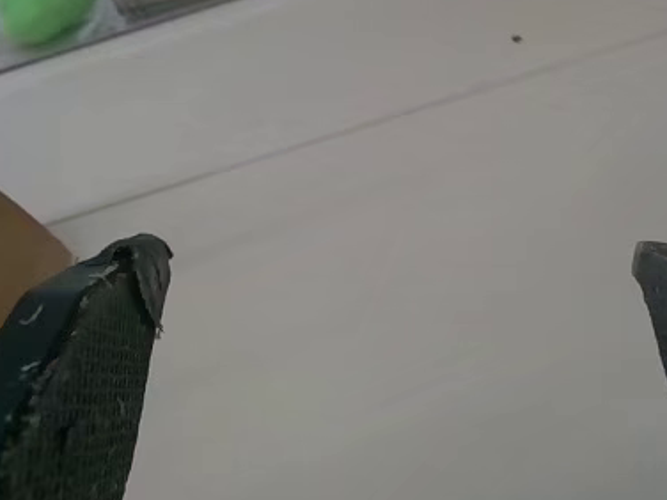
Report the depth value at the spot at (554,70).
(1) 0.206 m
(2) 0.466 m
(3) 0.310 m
3

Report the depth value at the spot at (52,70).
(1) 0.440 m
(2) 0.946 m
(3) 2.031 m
1

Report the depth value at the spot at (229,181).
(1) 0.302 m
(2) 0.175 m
1

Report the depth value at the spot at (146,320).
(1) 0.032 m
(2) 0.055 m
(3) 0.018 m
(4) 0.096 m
4

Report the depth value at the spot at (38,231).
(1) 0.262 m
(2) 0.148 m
1

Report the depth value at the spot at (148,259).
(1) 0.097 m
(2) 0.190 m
1

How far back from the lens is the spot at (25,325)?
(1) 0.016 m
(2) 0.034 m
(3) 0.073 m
3

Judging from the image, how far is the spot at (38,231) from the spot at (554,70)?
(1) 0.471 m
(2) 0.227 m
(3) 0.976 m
2

